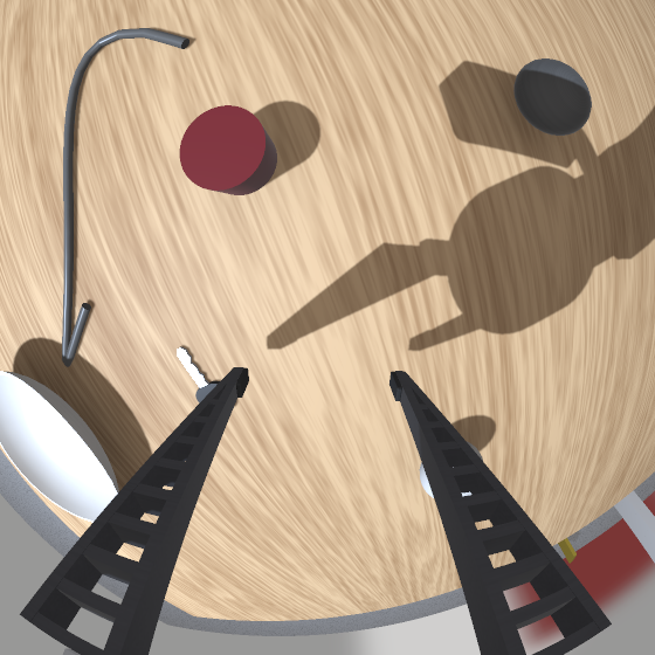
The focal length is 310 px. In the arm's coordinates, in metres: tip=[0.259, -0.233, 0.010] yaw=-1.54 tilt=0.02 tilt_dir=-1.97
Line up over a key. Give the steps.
Key: at (195, 374)
Going straight down, the gripper lands at: (319, 356)
Error right in the picture ≈ -0.065 m
Error up in the picture ≈ -0.012 m
Picture right, in the arm's axes = (cos(yaw), sin(yaw)) = (cos(-1.54), sin(-1.54)) = (0.031, -1.000)
Picture up, in the arm's axes = (-sin(yaw), cos(yaw)) = (1.000, 0.031)
Move = error right × picture right + error up × picture up = -0.065 × (0.031, -1.000) + (-0.012) × (1.000, 0.031) = (-0.014, 0.065) m
New position = tip + move = (0.259, -0.233) + (-0.014, 0.065) = (0.245, -0.168) m
Distance to move = √((-0.014)² + 0.065²) = 0.066 m
Already lined up (within 0.02 m)? 0.066 ≥ 0.02, so no
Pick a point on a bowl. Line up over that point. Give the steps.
Bowl: at (54, 447)
Going straight down, the gripper lands at: (319, 356)
Error right in the picture ≈ -0.228 m
Error up in the picture ≈ -0.097 m
Picture right, in the arm's axes = (cos(yaw), sin(yaw)) = (cos(-1.54), sin(-1.54)) = (0.031, -1.000)
Picture up, in the arm's axes = (-sin(yaw), cos(yaw)) = (1.000, 0.031)
Move = error right × picture right + error up × picture up = -0.228 × (0.031, -1.000) + (-0.097) × (1.000, 0.031) = (-0.104, 0.225) m
New position = tip + move = (0.259, -0.233) + (-0.104, 0.225) = (0.155, -0.008) m
Distance to move = √((-0.104)² + 0.225²) = 0.248 m
Already lined up (within 0.02 m)? 0.248 ≥ 0.02, so no
